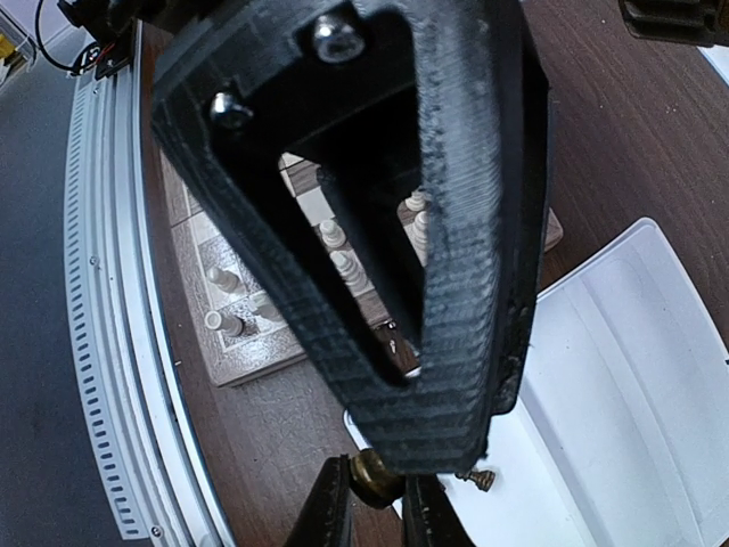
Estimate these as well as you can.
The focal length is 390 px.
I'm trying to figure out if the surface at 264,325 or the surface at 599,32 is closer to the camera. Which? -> surface at 264,325
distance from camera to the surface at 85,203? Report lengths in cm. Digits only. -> 35.9
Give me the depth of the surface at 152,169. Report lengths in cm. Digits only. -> 35.9
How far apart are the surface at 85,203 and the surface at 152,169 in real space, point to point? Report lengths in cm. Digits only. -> 10.0
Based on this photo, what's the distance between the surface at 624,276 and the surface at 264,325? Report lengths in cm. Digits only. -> 28.4
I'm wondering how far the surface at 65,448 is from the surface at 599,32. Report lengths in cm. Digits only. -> 75.1
